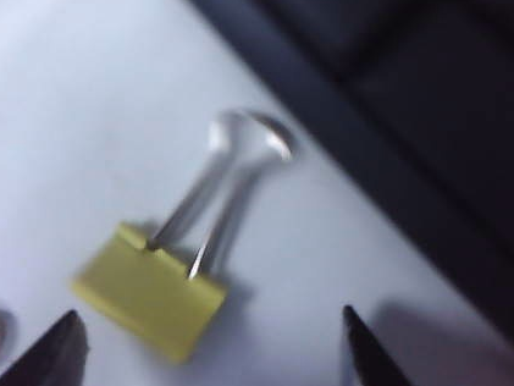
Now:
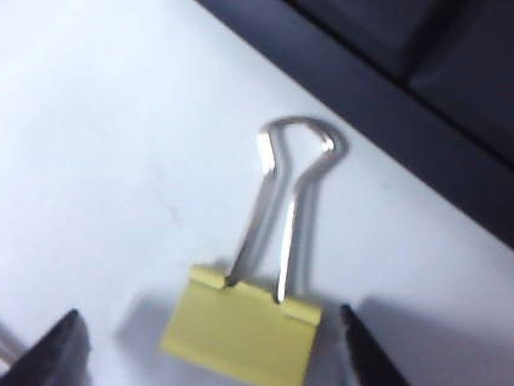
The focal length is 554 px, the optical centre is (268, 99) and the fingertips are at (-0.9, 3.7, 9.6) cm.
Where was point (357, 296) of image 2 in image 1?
[265, 285]
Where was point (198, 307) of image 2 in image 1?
[116, 262]
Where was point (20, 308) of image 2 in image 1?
out of view
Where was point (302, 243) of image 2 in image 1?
[228, 228]
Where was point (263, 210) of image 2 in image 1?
[199, 190]
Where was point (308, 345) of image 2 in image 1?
[206, 319]
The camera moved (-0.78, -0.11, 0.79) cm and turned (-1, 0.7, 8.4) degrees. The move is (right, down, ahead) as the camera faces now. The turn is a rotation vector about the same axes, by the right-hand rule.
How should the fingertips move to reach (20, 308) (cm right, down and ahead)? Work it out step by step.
Match in image 1: out of view, so can't triangulate
Depth by eye ≈ 11.0 cm
Right of the camera = (x − centre x) × depth ÷ focal length = (20 − 268) × 11.0 ÷ 554 = -4.9 cm
Down from the camera = (y − centre y) × depth ÷ focal length = (308 − 99) × 11.0 ÷ 554 = 4.1 cm
From the fingertips = (right, down, depth) − fingertips = (-4.9, 4.1, 11.0) − (-0.9, 3.7, 9.6) = (-4.0, 0.4, 1.4) cm
Is that point where the fingertips would close? maybe
